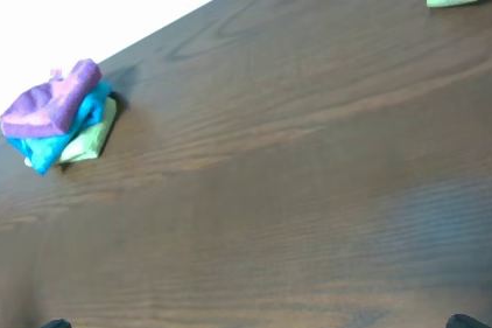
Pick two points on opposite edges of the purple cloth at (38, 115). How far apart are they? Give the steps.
True span ≈ 16.5 cm
Opposite edges: (4, 135), (98, 82)
Span in pixels = √((98 − 4)² + (135 − 82)²) = 108 px
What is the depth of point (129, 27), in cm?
68.7
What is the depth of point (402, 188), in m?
0.291
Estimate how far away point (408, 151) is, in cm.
30.3
